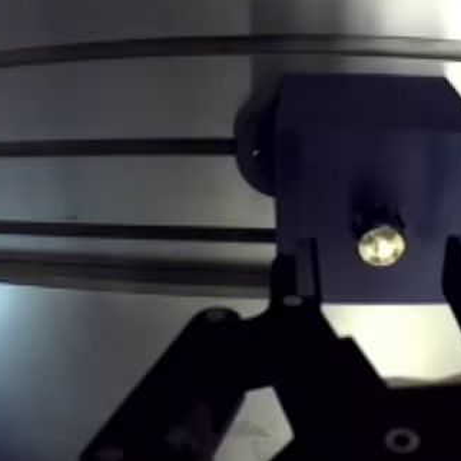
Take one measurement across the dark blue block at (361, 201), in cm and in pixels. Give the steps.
Actual span ≈ 9.7 cm
Endpoints: (361, 73), (361, 302)
Span in pixels = 302 - 73 = 229 px
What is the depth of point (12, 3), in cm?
22.9
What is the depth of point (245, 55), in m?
0.240
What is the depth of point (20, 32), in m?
0.236
